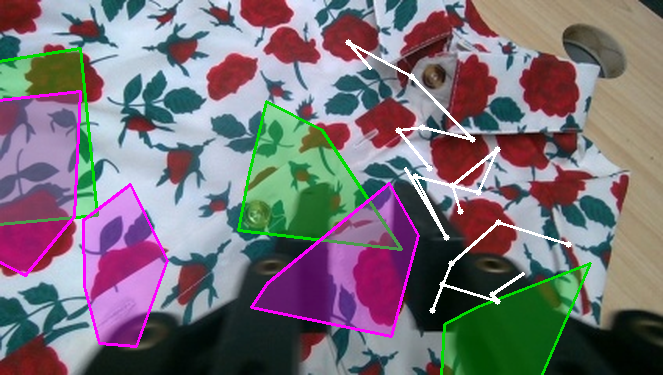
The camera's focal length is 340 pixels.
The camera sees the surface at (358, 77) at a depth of 20 centimeters.
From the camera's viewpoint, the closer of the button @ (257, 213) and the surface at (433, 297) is the surface at (433, 297).
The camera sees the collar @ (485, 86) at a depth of 18 centimeters.
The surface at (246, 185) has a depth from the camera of 17 centimeters.
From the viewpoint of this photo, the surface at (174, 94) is 18 centimeters away.
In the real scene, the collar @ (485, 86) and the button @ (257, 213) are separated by 13 centimeters, point to point.
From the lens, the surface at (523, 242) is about 17 centimeters away.
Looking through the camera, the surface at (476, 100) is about 18 centimeters away.
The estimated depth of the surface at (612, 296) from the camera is 18 centimeters.
